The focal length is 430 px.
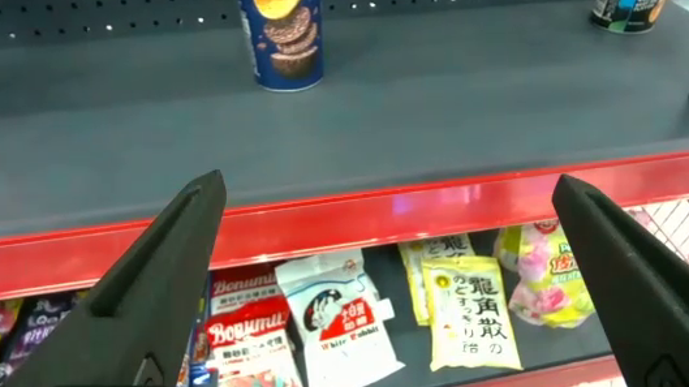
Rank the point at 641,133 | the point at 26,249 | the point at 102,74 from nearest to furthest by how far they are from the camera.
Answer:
the point at 26,249
the point at 641,133
the point at 102,74

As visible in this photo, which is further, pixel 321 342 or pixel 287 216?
pixel 321 342

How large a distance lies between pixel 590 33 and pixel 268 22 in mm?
360

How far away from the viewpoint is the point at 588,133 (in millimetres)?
326

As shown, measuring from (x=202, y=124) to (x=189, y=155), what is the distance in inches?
1.71

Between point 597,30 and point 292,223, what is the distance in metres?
0.426

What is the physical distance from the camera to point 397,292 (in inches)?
27.99

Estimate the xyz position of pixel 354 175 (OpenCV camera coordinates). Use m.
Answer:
(0.008, -0.012, 0.299)

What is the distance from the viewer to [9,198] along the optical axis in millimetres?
300

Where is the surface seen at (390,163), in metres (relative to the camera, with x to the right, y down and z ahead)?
(0.033, -0.021, 0.308)

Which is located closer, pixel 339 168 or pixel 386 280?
pixel 339 168

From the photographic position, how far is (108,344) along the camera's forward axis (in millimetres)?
74

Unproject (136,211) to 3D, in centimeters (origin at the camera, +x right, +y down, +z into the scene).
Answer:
(-13.6, 1.2, 28.3)

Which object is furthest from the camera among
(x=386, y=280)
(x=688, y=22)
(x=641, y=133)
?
(x=386, y=280)

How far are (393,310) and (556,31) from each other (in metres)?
0.458

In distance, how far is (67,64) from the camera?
0.456 metres

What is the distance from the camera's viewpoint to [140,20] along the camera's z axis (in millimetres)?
489

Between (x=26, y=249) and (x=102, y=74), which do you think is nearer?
(x=26, y=249)

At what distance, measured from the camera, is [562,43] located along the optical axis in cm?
45.3

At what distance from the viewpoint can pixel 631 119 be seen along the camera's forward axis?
1.115 feet

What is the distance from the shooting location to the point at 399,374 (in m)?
0.615

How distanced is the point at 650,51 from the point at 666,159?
187 millimetres

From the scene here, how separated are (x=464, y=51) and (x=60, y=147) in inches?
15.01
